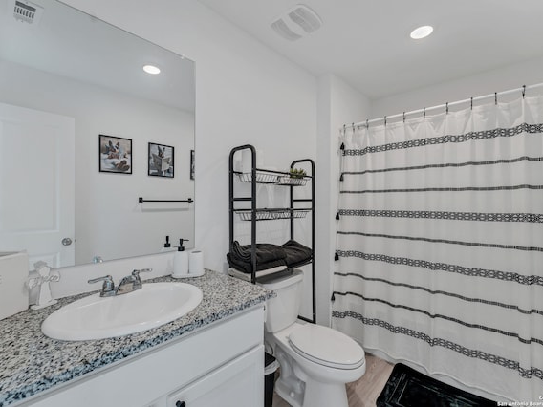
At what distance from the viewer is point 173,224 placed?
1.41 metres

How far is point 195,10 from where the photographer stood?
58.3 inches

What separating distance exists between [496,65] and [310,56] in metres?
1.53

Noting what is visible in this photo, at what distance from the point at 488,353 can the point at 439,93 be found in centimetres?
215

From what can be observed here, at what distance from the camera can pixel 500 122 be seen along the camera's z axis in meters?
1.65

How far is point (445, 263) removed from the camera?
1.82 meters

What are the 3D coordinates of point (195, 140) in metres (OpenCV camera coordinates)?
(-0.42, -0.35, 1.47)

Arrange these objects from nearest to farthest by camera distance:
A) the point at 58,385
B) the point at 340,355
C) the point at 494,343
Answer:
1. the point at 58,385
2. the point at 340,355
3. the point at 494,343

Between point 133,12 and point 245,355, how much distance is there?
5.40 ft

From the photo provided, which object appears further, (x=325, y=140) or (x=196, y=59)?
(x=325, y=140)

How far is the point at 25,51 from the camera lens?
1.02m

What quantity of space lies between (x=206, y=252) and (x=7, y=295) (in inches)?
32.3

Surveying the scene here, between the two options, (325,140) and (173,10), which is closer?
(173,10)

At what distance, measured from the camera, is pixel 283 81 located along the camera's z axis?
201 centimetres

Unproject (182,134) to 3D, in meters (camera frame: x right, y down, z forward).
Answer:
(-0.49, -0.38, 1.44)

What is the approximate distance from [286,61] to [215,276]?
1.68 metres

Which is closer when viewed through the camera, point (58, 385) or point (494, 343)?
point (58, 385)

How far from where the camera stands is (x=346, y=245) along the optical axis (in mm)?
2237

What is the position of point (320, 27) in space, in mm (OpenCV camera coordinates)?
(315, -1127, 1673)

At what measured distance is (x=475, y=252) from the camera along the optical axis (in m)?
1.72

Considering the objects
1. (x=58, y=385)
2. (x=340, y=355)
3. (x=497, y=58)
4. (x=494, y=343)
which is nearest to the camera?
(x=58, y=385)

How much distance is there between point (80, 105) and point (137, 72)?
33cm

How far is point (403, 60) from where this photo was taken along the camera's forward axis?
207 centimetres
